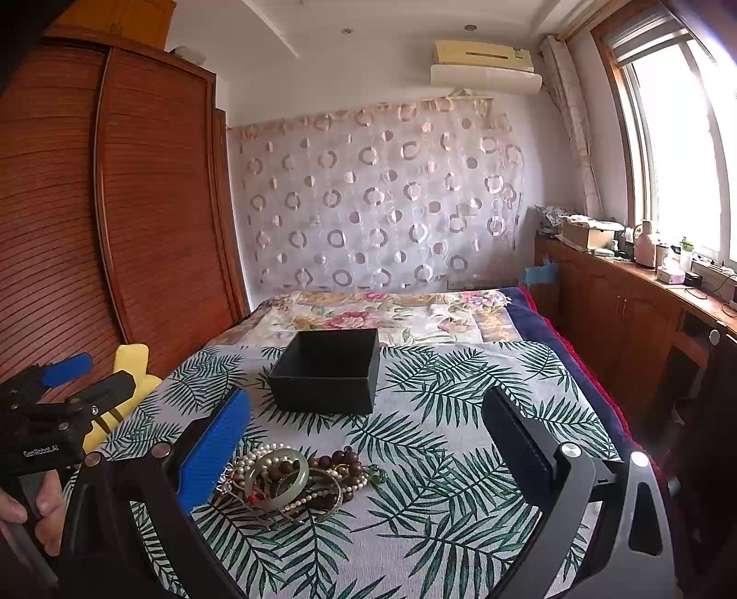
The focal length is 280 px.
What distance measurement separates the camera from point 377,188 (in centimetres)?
200.8

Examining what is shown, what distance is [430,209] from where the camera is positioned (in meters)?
2.017

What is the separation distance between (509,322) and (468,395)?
3.057ft

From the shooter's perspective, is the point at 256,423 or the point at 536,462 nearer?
the point at 536,462

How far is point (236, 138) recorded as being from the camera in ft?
6.354

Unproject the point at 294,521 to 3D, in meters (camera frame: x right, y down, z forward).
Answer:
(-0.065, 0.189, 0.197)

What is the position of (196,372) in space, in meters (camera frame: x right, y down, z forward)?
(-0.317, 0.116, 0.453)

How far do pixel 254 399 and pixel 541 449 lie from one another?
0.390 meters

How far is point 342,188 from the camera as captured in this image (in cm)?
203.6

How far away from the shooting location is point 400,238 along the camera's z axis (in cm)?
212.8

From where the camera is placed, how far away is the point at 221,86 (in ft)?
5.501

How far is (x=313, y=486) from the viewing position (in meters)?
0.226

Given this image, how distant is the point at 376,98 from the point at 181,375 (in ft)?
7.282

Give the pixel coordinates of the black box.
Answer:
(327,371)

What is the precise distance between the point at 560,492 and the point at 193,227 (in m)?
1.428

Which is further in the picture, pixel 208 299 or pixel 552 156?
pixel 552 156

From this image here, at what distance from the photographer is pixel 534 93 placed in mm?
1473

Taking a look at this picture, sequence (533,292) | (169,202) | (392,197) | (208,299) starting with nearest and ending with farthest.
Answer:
(169,202), (208,299), (533,292), (392,197)
